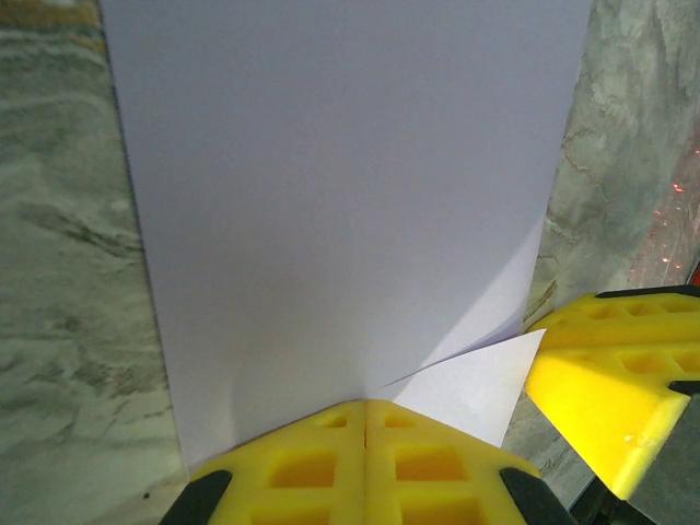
Input: Fingertips to the paper at x=343, y=159: how far? Measure in mm. Reply in plain English.
Output: About 57 millimeters.
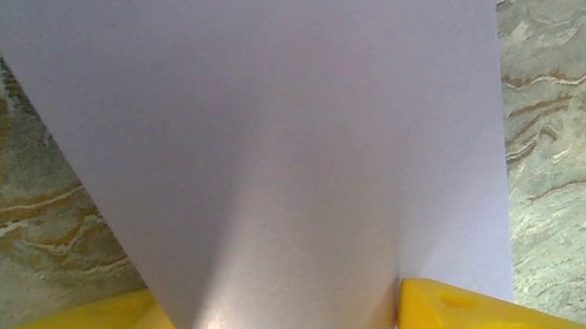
Input: Fingertips to the paper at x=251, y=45: how far? Measure in mm. Reply in plain English.
Output: About 54 millimeters.
